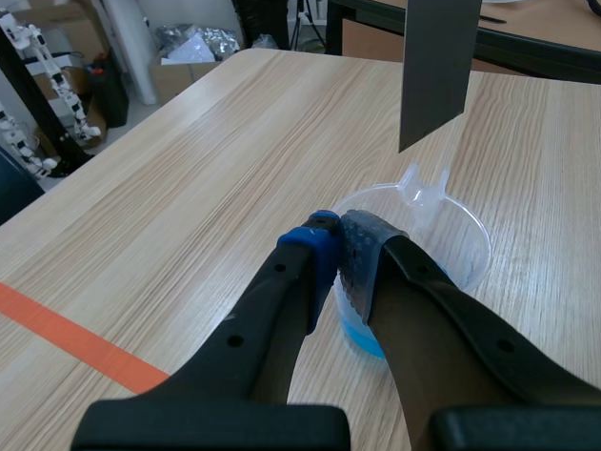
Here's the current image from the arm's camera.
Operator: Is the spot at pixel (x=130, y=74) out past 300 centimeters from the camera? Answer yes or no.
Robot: no
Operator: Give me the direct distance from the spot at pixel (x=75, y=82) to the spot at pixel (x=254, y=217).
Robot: Around 201.1 centimeters.
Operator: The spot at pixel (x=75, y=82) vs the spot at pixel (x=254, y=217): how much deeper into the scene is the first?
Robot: It's 153.4 centimeters farther away.
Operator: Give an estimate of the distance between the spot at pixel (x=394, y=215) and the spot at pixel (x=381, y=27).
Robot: Around 75.0 centimeters, point to point.
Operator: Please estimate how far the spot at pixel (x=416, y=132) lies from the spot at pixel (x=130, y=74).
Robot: Approximately 253.9 centimeters.
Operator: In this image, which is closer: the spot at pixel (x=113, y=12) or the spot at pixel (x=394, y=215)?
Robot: The spot at pixel (x=394, y=215) is closer.
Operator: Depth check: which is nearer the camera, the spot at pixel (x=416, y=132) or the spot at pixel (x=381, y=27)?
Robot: The spot at pixel (x=416, y=132) is in front.
